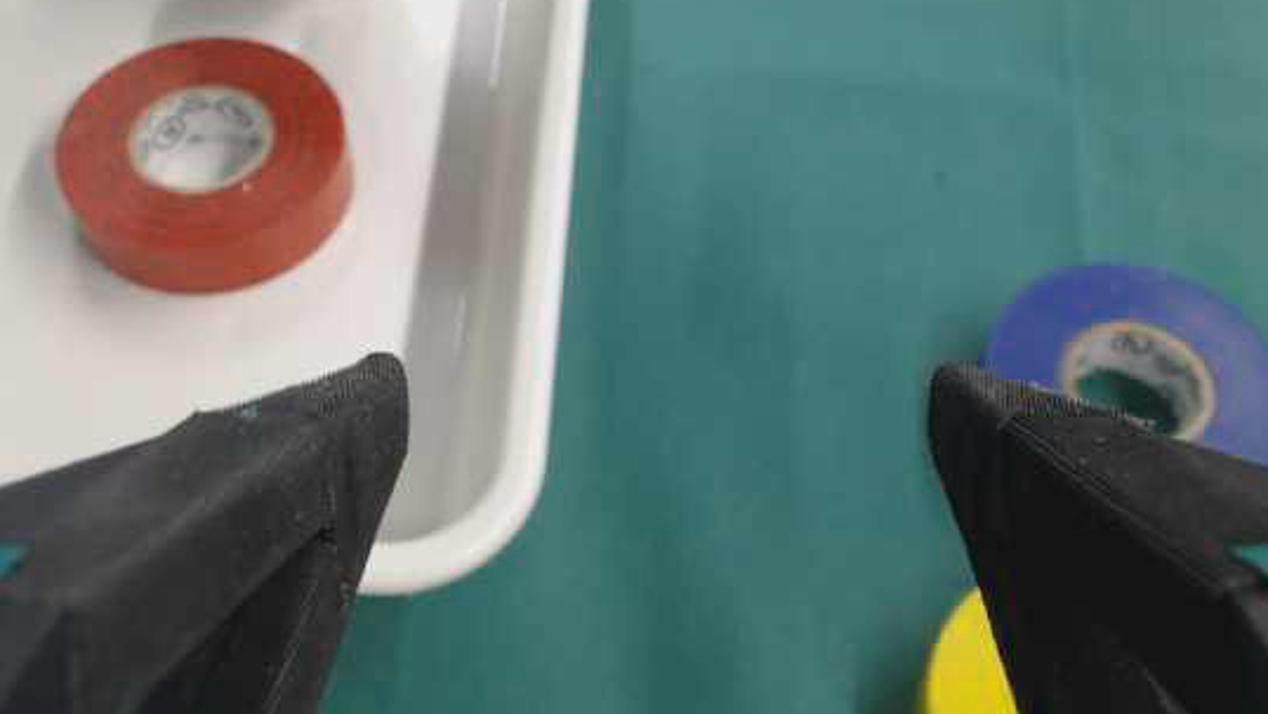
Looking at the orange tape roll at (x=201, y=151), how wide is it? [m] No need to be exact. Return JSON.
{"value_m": 0.07}
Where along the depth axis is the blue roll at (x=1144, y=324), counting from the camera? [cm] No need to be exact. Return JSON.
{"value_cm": 38}
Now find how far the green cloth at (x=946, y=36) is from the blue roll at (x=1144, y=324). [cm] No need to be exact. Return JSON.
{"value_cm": 12}
